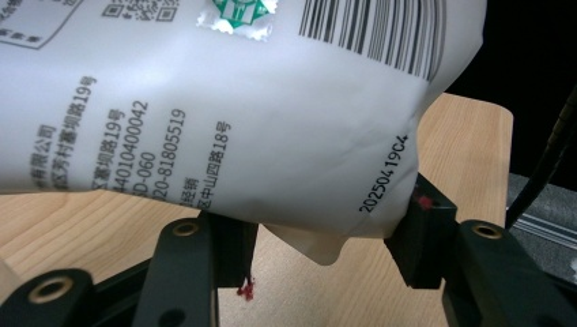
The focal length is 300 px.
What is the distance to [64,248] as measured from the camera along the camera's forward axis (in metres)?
0.174

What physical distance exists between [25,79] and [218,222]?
0.046 m

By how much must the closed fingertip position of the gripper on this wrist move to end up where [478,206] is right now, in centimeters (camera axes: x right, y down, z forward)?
(12.1, 2.2, 8.9)

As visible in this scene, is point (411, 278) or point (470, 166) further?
point (470, 166)

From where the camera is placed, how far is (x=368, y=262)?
0.550 ft

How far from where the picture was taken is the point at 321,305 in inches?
5.82

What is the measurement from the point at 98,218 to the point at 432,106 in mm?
321

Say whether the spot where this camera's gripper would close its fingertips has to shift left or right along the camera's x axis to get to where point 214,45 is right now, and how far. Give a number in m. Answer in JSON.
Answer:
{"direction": "left", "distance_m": 0.024}

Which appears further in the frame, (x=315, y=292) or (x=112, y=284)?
(x=315, y=292)

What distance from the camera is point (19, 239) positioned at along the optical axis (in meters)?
0.179

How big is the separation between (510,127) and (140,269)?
33.6cm

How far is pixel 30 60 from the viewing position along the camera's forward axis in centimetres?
5.4

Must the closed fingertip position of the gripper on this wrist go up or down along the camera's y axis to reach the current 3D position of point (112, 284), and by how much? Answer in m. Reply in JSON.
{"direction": "down", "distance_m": 0.017}

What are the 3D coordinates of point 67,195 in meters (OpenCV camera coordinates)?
(-0.158, 0.023, 0.209)

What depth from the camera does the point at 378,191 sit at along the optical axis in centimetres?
6.1

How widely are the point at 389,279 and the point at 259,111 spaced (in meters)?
0.144

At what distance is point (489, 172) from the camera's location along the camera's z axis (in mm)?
231

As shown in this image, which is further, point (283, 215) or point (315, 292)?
point (315, 292)

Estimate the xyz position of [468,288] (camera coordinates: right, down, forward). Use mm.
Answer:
(39, 27, 64)

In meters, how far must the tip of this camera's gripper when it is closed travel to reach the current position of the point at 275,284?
0.073

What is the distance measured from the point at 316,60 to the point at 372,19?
13 mm

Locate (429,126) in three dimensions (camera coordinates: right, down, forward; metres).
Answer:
(0.136, -0.037, 0.285)

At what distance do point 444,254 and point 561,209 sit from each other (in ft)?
4.326

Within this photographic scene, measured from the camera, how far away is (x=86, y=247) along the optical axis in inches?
6.86

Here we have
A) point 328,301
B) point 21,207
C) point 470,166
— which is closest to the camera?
point 328,301

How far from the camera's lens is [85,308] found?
0.051m

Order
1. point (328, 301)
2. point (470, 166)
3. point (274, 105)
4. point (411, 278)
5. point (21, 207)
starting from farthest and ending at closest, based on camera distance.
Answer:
point (470, 166) → point (21, 207) → point (328, 301) → point (411, 278) → point (274, 105)
